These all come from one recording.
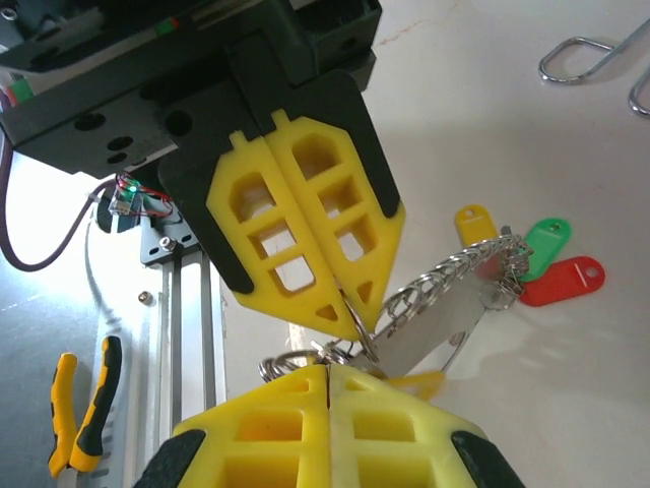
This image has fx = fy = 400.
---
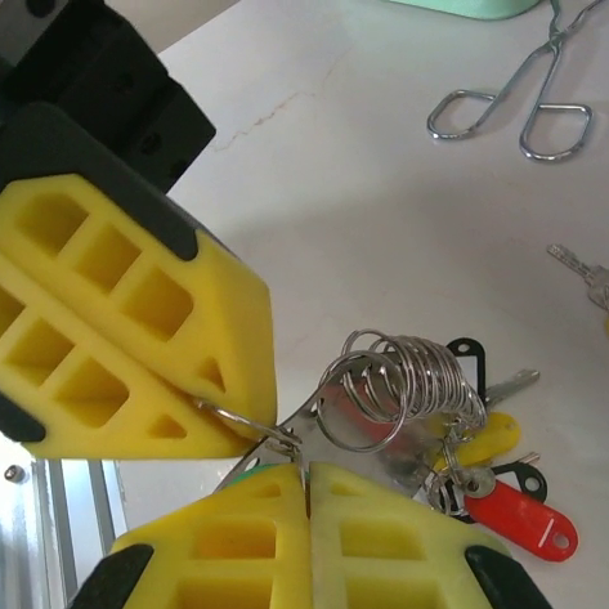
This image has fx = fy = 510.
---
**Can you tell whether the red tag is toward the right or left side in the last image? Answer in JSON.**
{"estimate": "right"}

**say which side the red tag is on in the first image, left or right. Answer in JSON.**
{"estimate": "right"}

